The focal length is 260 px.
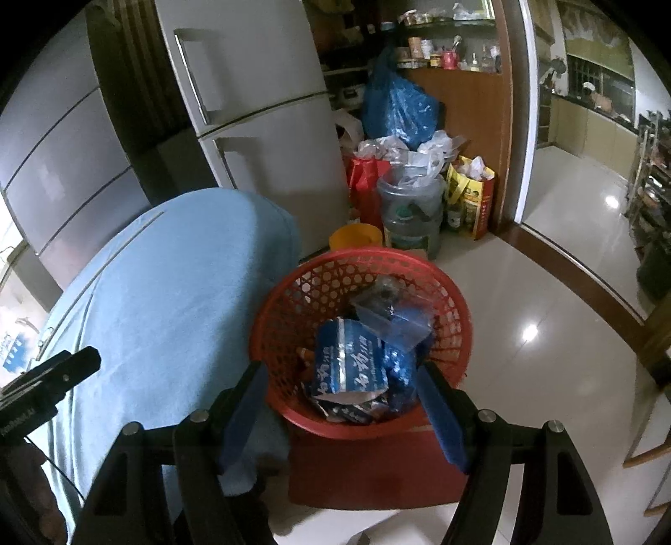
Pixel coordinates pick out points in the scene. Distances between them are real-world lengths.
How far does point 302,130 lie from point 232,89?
0.31 metres

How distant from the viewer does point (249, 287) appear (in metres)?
0.27

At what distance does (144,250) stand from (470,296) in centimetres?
103.8

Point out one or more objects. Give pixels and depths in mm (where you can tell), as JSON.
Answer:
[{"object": "red basket", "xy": [455, 319], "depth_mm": 263}, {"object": "red stool", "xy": [369, 474], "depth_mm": 267}, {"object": "crinkled blue wrapper", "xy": [399, 369], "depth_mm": 256}, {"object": "grey fridge", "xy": [260, 138], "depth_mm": 754}, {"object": "clear plastic bag", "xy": [390, 315]}]

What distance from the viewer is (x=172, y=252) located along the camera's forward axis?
36.6 cm

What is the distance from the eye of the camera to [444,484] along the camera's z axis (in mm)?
238

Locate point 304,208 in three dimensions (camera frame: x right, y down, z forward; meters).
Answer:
(-0.142, -0.357, 1.025)

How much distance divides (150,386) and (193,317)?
0.300 ft

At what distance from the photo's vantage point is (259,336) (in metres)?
0.27

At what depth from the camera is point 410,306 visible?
0.30 m

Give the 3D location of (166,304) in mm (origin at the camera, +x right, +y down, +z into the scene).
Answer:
(-221, 14, 277)

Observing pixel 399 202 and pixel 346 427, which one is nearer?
pixel 346 427

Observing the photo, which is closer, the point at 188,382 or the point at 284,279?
the point at 188,382

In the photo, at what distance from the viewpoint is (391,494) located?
24.5 cm

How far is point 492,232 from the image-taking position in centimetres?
110.3

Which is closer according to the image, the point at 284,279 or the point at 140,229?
the point at 284,279

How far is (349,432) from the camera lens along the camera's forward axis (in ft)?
0.63

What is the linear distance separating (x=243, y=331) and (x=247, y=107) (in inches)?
32.07
